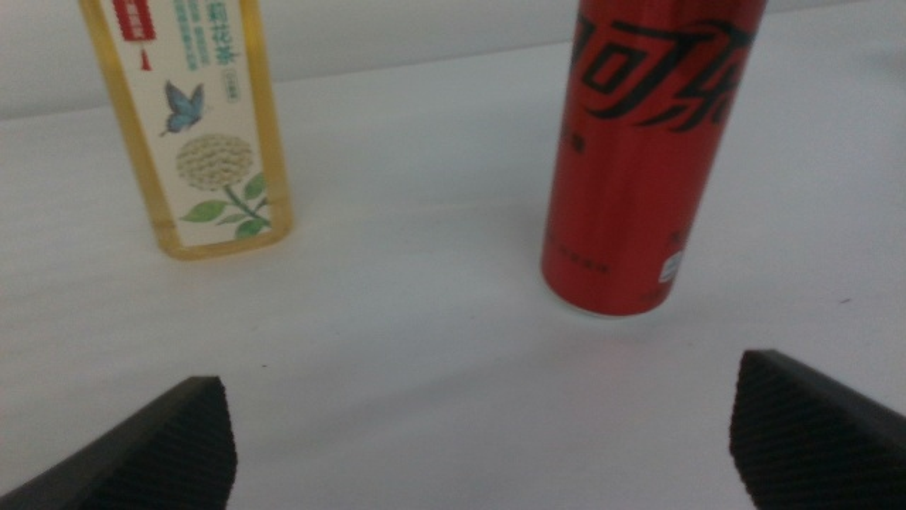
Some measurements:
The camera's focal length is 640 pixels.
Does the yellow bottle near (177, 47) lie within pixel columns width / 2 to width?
no
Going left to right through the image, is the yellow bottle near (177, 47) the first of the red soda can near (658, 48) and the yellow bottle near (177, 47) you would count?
yes
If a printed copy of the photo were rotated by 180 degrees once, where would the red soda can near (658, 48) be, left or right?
left
